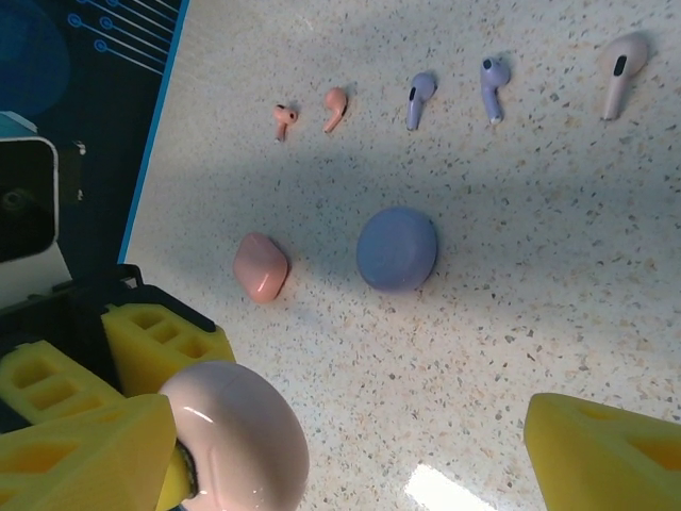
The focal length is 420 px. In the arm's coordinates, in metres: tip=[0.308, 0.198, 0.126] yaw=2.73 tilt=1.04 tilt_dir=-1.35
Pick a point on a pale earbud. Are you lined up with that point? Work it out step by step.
Pale earbud: pixel (623, 66)
Where the gripper would land, going straight down: (549, 403)
Offset right in the picture ≈ 0.054 m
Offset up in the picture ≈ 0.125 m
Picture right, in the arm's axes = (cos(yaw), sin(yaw)) = (cos(2.73), sin(2.73)) = (-0.916, 0.400)
Picture up, in the arm's axes = (-sin(yaw), cos(yaw)) = (-0.400, -0.916)
Move = offset right · picture right + offset up · picture up = 0.054 · (-0.916, 0.400) + 0.125 · (-0.400, -0.916) = (-0.099, -0.093) m
New position = tip + move = (0.308, 0.198) + (-0.099, -0.093) = (0.209, 0.105) m
Distance to move = √((-0.099)² + (-0.093)²) = 0.136 m
Lined up (within 0.02 m)? 0.136 ≥ 0.02, so no
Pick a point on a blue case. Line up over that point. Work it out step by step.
Blue case: pixel (396, 248)
Where the gripper would land, going straight down: (549, 403)
Offset right in the picture ≈ -0.059 m
Offset up in the picture ≈ 0.077 m
Picture right, in the arm's axes = (cos(yaw), sin(yaw)) = (cos(2.73), sin(2.73)) = (-0.916, 0.400)
Picture up, in the arm's axes = (-sin(yaw), cos(yaw)) = (-0.400, -0.916)
Move = offset right · picture right + offset up · picture up = -0.059 · (-0.916, 0.400) + 0.077 · (-0.400, -0.916) = (0.023, -0.094) m
New position = tip + move = (0.308, 0.198) + (0.023, -0.094) = (0.331, 0.104) m
Distance to move = √(0.023² + (-0.094)²) = 0.097 m
Lined up before moving (within 0.02 m)? 0.097 ≥ 0.02, so no
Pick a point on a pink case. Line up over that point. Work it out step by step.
Pink case: pixel (261, 267)
Where the gripper would land, going straight down: (549, 403)
Offset right in the picture ≈ -0.188 m
Offset up in the picture ≈ 0.095 m
Picture right, in the arm's axes = (cos(yaw), sin(yaw)) = (cos(2.73), sin(2.73)) = (-0.916, 0.400)
Picture up, in the arm's axes = (-sin(yaw), cos(yaw)) = (-0.400, -0.916)
Move = offset right · picture right + offset up · picture up = -0.188 · (-0.916, 0.400) + 0.095 · (-0.400, -0.916) = (0.134, -0.162) m
New position = tip + move = (0.308, 0.198) + (0.134, -0.162) = (0.442, 0.036) m
Distance to move = √(0.134² + (-0.162)²) = 0.210 m
Lined up before moving (within 0.02 m)? 0.210 ≥ 0.02, so no
